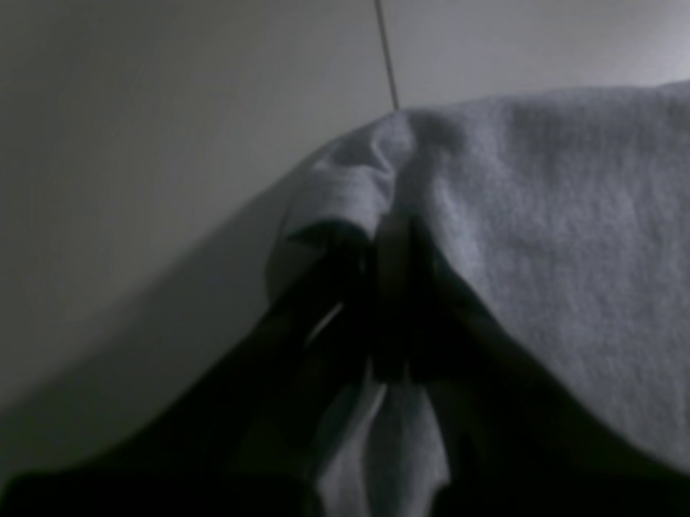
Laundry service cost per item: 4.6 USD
Please report the distance between the lens and the grey cloth seen at x=601, y=252. In cm, please. Format: JSON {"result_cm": 11.6}
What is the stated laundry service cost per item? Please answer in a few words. 4.6 USD per item
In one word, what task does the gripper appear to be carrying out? Folding
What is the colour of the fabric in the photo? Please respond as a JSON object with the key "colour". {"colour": "grey"}
At what distance from the camera does the surface at x=504, y=21 appear? In cm, please. Format: JSON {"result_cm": 12.1}
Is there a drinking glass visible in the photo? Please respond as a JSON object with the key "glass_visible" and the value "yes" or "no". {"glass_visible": "no"}
